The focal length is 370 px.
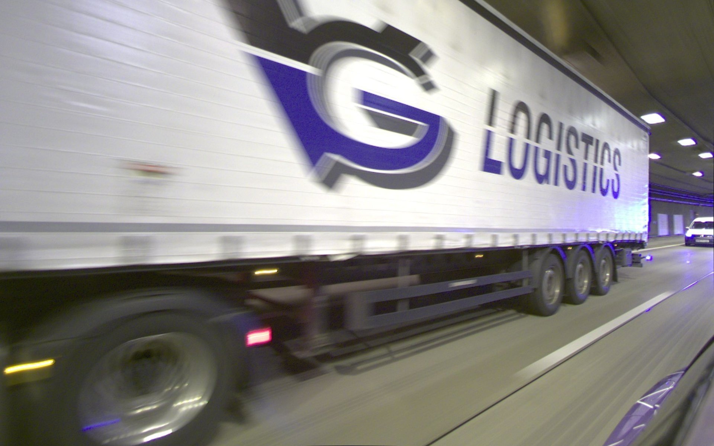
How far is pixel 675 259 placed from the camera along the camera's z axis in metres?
13.8

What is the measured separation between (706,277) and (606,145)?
5.68 metres

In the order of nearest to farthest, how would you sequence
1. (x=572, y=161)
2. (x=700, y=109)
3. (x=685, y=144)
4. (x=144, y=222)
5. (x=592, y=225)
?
1. (x=144, y=222)
2. (x=572, y=161)
3. (x=592, y=225)
4. (x=700, y=109)
5. (x=685, y=144)

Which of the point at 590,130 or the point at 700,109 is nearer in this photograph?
the point at 590,130

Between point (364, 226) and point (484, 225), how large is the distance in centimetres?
193

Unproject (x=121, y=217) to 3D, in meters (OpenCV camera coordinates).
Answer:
(-1.23, -0.01, 1.96)

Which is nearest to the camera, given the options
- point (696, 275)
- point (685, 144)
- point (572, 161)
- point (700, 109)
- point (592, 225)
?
point (572, 161)

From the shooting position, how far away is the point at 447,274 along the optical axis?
693 cm

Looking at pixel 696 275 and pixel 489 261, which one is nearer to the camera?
pixel 489 261

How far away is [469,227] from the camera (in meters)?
4.11

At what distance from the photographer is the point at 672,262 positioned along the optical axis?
13.1 metres

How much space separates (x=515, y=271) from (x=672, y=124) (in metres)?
13.1

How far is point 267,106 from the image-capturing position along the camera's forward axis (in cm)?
259

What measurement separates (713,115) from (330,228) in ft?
55.2

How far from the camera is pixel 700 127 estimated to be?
14498 mm

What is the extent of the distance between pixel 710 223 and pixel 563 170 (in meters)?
27.1

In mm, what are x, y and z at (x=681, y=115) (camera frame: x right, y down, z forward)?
(11061, -3340, 12419)

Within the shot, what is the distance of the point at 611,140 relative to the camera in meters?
7.29

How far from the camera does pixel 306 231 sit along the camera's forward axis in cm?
279

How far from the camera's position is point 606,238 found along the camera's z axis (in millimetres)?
7262

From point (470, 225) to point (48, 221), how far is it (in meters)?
3.65

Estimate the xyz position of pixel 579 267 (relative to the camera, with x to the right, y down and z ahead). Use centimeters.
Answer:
(394, 81, 640)

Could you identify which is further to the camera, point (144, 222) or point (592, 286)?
point (592, 286)
